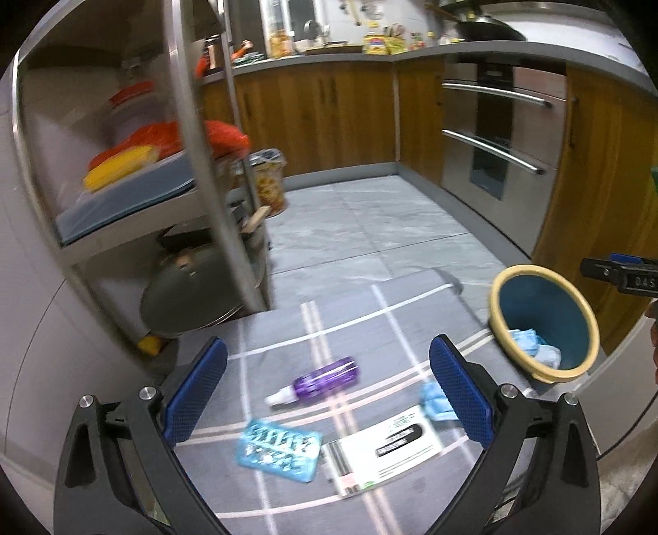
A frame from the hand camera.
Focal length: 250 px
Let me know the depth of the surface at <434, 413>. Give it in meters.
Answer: 0.243 m
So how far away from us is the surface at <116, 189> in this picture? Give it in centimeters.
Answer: 24.9 cm
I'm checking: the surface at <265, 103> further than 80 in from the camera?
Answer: no
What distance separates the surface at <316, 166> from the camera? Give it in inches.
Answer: 54.4 in
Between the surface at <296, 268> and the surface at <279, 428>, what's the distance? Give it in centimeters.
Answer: 65.7 cm
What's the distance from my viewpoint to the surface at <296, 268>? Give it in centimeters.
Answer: 89.1 cm
